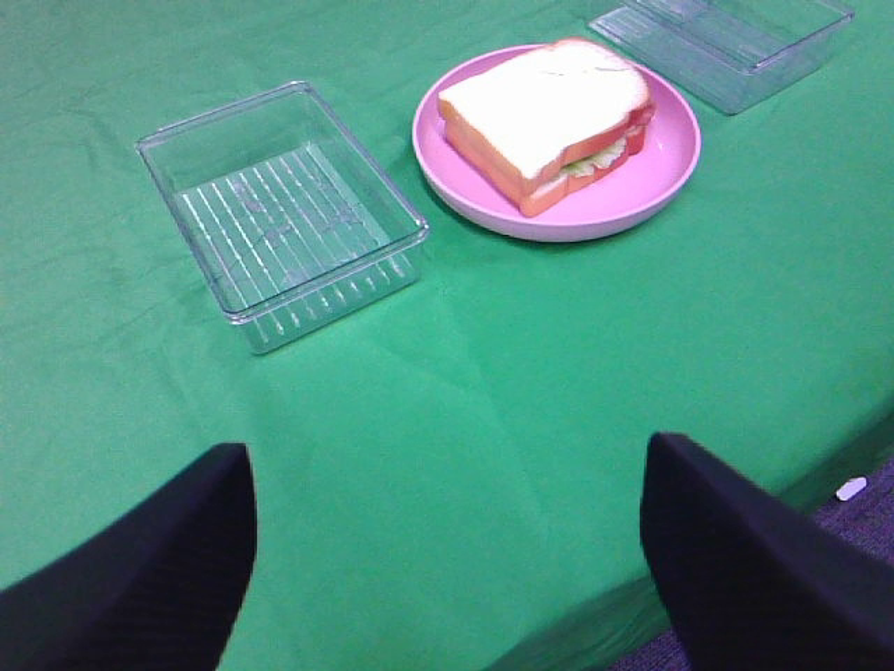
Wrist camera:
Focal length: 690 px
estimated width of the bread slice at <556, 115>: 14.2 cm.
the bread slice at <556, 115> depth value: 49.2 cm.
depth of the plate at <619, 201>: 49.7 cm.
